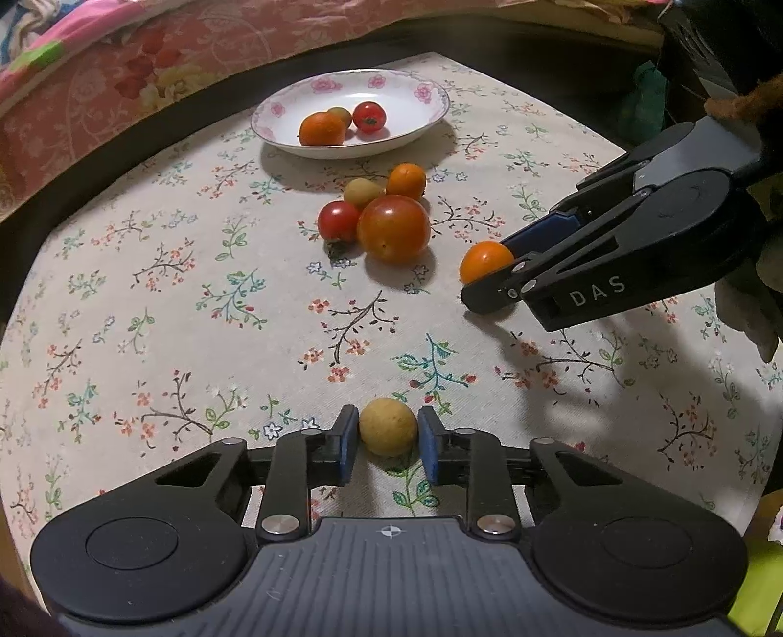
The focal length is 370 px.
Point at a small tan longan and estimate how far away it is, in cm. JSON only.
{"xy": [388, 426], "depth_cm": 14.1}
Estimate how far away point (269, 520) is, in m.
0.061
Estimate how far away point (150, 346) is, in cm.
18.7
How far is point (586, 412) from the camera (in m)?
0.164
